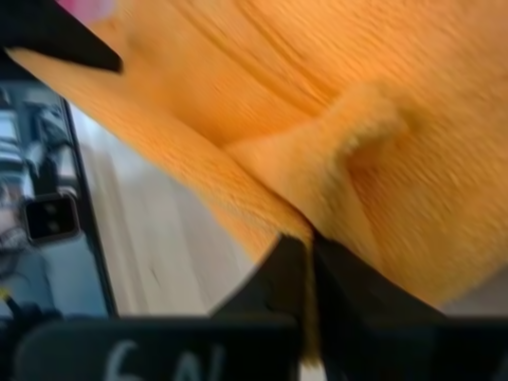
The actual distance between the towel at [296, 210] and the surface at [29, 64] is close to 151 millimetres.
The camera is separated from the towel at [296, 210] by 104 millimetres.
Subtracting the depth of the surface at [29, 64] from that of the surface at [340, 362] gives -96 millimetres.
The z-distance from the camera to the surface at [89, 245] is 358 millimetres.
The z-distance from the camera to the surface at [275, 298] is 64 millimetres.
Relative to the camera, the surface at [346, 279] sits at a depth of 69 millimetres.
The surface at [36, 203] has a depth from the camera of 353 millimetres.
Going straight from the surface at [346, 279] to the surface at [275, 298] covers 16 millimetres.
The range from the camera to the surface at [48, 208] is 355 millimetres.
